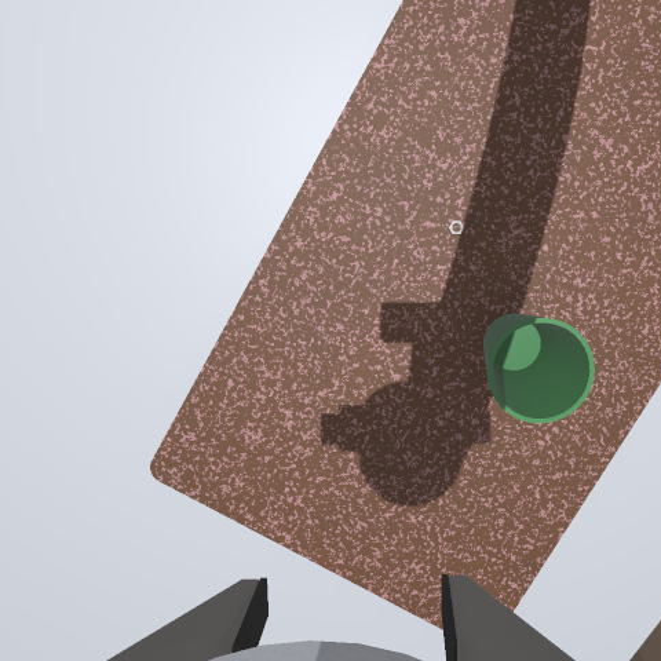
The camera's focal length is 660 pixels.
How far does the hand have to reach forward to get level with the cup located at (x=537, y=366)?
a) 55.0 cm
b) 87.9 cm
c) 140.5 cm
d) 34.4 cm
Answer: d
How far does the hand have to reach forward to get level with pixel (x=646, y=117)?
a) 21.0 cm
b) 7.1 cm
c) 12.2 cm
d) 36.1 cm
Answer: d
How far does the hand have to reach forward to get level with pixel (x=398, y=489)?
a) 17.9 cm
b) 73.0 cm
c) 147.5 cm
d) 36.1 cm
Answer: d
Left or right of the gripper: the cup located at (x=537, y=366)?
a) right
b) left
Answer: a
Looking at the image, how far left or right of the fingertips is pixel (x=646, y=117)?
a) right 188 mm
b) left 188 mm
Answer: a
